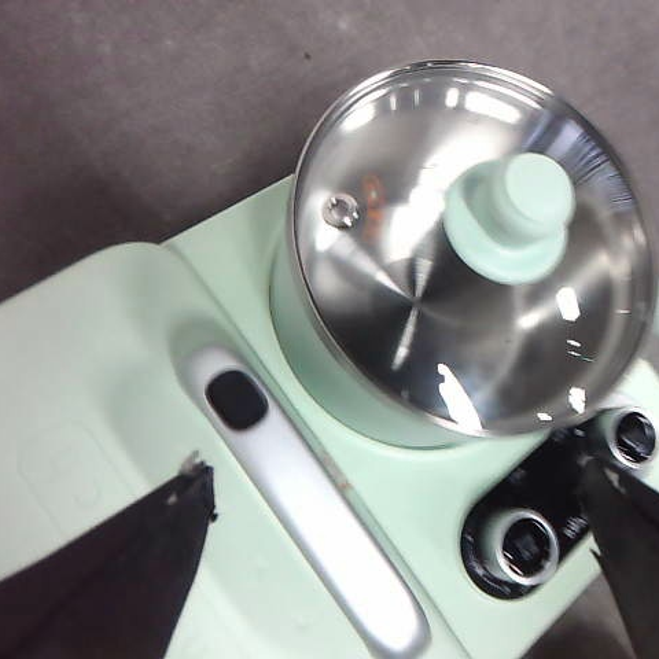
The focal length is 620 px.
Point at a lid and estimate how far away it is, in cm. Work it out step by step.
Position in the image: (477, 273)
Endpoints: (418, 63), (523, 431)
Apparent size = √((523 - 418)² + (431 - 63)²) = 383 px
Physical size ≈ 15.4 cm
Depth = focal length × physical size / apparent size = 620 × 15.4 / 383 = 24.9 cm
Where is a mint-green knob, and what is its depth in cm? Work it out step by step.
Position in the image: (510, 206)
Endpoints: (510, 157), (510, 283)
Apparent size = 283 - 157 = 126 px
Physical size ≈ 4.4 cm
Depth = focal length × physical size / apparent size = 620 × 4.4 / 126 = 21.7 cm
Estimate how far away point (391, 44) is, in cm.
44.2
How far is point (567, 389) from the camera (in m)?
0.248
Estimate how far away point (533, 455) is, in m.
0.325
